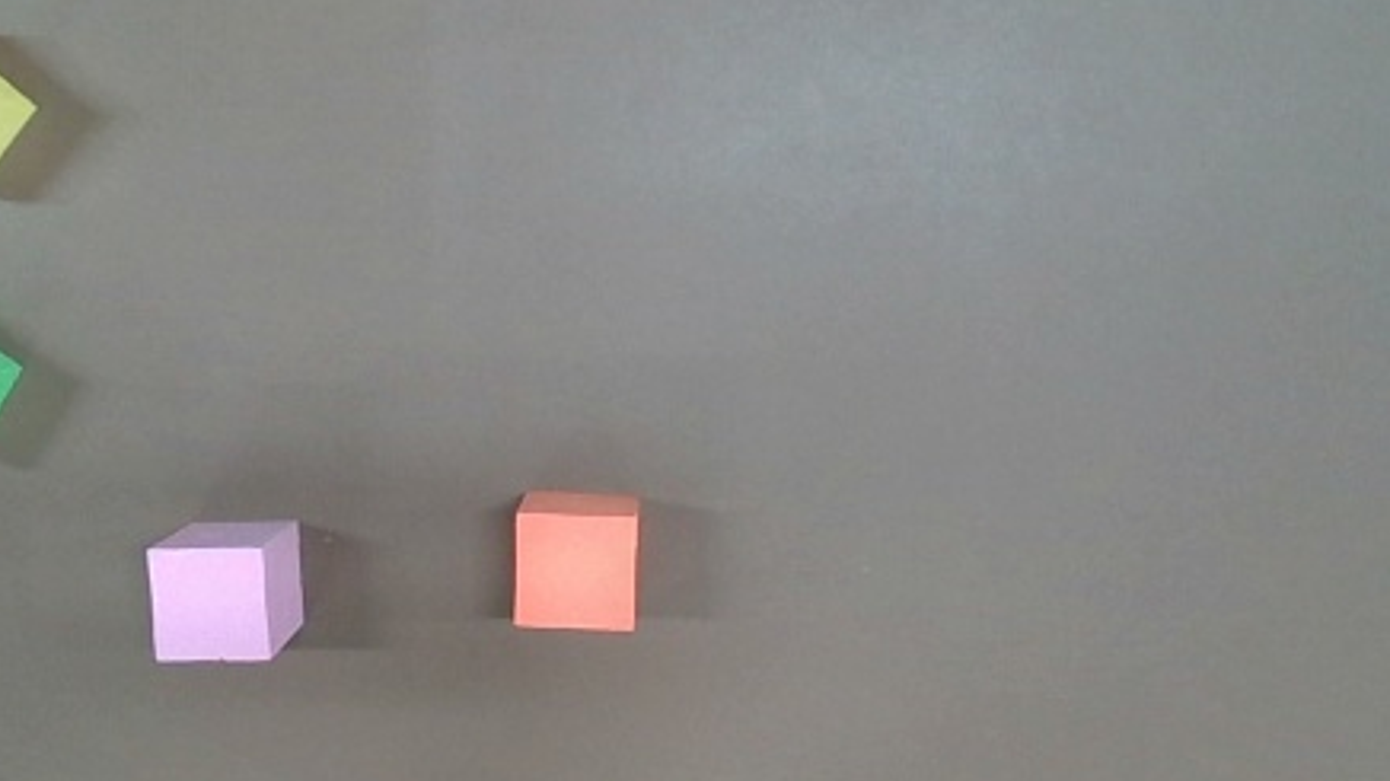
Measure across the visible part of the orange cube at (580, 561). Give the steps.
Physical size: about 6.0 cm
Edges: (519, 559), (637, 563)
Size in pixels = sqrt((637 - 519)^2 + (563 - 559)^2) = 118 px
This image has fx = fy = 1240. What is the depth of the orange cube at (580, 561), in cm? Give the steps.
Distance from the camera = focal length * physical size / size in pixels = 1240 * 6.0 / 118 = 63.1 cm
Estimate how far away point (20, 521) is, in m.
0.690
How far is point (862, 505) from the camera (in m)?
0.681
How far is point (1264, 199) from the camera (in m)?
0.649
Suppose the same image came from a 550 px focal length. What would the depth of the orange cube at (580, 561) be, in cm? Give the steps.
Distance from the camera = focal length * physical size / size in pixels = 550 * 6.0 / 118 = 28.0 cm
